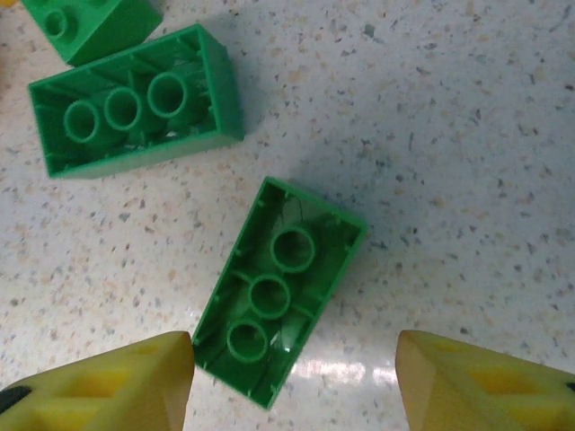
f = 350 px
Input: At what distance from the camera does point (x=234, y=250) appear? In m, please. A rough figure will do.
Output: About 0.10 meters
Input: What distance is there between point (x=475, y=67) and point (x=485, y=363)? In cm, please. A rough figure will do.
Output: About 8 centimeters
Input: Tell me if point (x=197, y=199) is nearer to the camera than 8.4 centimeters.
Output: No
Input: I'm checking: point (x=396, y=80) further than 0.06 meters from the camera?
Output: Yes
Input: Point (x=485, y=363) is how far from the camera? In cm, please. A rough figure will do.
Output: About 7 centimeters
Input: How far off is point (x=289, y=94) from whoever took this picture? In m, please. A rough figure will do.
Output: About 0.12 meters
